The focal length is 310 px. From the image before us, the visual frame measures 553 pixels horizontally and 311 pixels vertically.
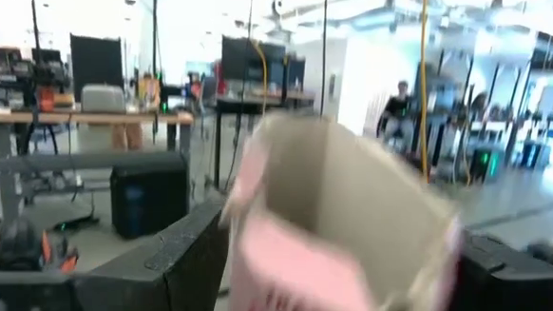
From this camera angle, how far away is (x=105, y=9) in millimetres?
2928

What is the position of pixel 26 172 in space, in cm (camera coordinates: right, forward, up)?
(-159.0, 193.4, -10.9)

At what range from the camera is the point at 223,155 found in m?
3.32

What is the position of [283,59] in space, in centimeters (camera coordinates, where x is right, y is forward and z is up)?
(6.3, 275.1, 85.3)

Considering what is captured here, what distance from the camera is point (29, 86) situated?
2.13 m

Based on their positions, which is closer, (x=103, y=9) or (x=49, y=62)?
(x=49, y=62)

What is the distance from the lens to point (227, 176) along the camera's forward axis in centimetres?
307.6

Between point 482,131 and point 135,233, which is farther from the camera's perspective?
point 482,131

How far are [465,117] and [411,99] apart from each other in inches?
27.52

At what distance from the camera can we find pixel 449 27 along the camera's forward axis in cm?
439.8

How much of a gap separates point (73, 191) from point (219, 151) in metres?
1.27

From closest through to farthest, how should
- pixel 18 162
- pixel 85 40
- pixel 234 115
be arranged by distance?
pixel 18 162, pixel 85 40, pixel 234 115

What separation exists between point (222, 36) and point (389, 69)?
2.94 metres

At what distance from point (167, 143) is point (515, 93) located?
4.67 metres

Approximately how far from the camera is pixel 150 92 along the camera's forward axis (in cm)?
237.5

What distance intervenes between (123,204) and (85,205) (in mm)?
593

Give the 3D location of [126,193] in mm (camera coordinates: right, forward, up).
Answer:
(-996, 2036, -253)

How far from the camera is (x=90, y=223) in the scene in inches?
89.21

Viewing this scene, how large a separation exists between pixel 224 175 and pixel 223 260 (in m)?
3.01

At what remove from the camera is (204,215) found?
0.09 meters

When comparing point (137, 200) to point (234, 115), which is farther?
point (234, 115)

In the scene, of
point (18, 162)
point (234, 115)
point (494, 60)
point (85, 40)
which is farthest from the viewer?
point (494, 60)

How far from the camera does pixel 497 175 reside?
13.848ft
